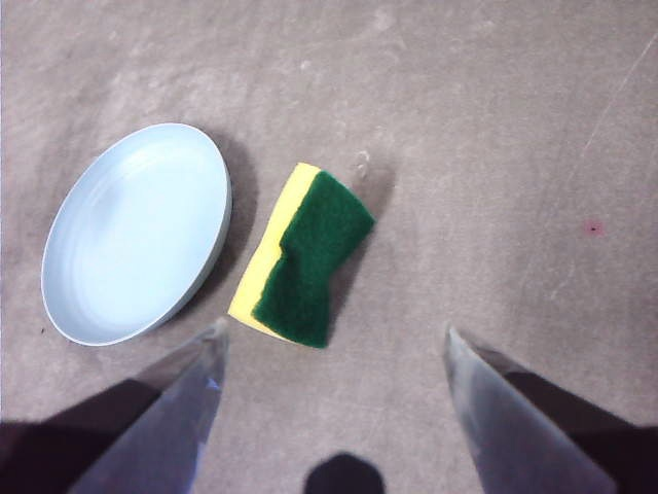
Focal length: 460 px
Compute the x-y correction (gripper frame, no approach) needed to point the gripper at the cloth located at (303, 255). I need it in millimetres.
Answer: left by 20; down by 36
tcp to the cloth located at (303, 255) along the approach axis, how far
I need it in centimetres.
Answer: 14.8
